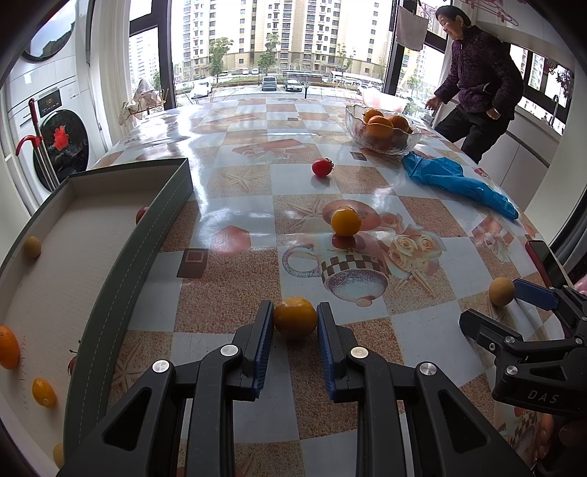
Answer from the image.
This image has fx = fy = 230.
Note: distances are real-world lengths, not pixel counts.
- distance the spot at column 353, row 306 and the spot at column 268, row 250
No need to be exact. Answer in a sentence.
- Going straight from the spot at column 353, row 306 to the spot at column 268, row 250 covers 7 centimetres.
- How much is the distance from the spot at column 178, row 353 to the spot at column 392, row 247? No need to be exact. Answer in a sentence.
- In the real scene, the spot at column 178, row 353 and the spot at column 392, row 247 are separated by 17 centimetres, point to point.
- What depth would a depth sensor at the camera report for the spot at column 268, row 250? No need to be exact. Answer in a sentence.
- The spot at column 268, row 250 is at a depth of 16 centimetres.
- Give the depth of the spot at column 178, row 353 relative to the camera. No need to be exact. Answer in a sentence.
- The photo places the spot at column 178, row 353 at a depth of 10 centimetres.
- Tell me the distance from the viewpoint to the spot at column 353, row 306. No need to be exact. Answer in a sentence.
- Along the camera's viewing axis, the spot at column 353, row 306 is 13 centimetres out.
